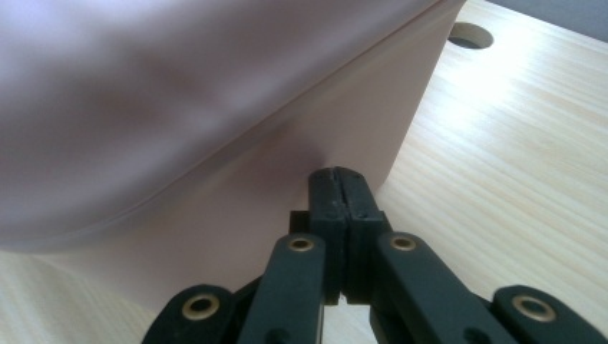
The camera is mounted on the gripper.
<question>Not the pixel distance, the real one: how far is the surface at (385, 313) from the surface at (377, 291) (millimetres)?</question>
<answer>5mm</answer>
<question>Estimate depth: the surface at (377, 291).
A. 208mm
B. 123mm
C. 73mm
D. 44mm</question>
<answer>C</answer>
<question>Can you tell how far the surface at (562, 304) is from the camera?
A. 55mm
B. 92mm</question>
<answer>A</answer>
